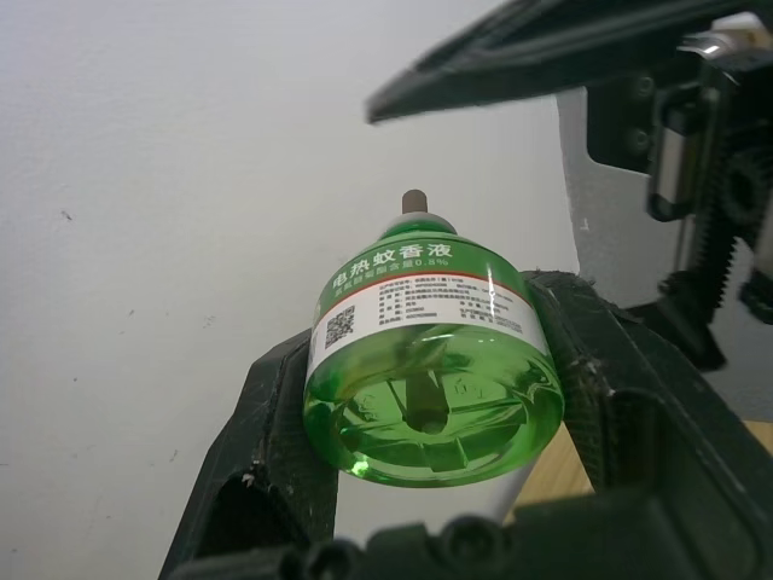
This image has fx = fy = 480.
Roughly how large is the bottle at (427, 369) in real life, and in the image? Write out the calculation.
Physical size ≈ 4.7 cm
Opposite edges: (326, 287), (534, 456)
Apparent size = √((534 - 326)² + (456 - 287)²) = 268 px
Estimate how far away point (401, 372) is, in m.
0.071
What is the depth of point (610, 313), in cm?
7.5
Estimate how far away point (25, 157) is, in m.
0.151
